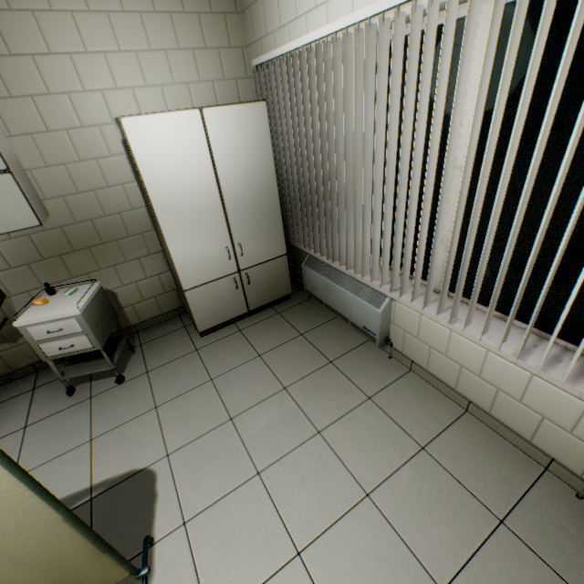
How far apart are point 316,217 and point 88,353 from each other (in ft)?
8.53

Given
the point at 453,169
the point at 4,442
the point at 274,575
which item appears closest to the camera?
the point at 274,575

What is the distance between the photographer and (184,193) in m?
2.53

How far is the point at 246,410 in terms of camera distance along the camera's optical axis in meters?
2.38

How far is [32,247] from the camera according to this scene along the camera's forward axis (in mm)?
2668

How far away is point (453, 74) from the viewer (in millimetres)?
1614

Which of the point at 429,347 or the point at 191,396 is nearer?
the point at 429,347

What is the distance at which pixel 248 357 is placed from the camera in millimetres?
2904

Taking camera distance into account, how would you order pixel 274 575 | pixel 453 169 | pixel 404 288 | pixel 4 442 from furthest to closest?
pixel 4 442
pixel 404 288
pixel 453 169
pixel 274 575

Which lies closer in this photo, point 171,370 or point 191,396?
point 191,396

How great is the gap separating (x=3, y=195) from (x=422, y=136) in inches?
110

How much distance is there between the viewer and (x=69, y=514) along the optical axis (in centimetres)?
112

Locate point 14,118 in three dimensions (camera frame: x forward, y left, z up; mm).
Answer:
(2291, 2180, 1364)

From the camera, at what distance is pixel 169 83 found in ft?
8.88

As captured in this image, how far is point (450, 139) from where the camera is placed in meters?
1.48

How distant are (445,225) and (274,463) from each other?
6.48 feet

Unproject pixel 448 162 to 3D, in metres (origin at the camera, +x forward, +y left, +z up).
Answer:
(1.55, -0.83, 0.69)

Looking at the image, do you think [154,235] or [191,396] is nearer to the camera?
[191,396]

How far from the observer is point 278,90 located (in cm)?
255

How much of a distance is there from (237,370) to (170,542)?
1299mm

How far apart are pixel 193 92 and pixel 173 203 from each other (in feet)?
3.99

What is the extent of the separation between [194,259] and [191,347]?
38.3 inches

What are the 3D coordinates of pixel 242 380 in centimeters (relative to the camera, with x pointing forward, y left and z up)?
(266, 45, -80)
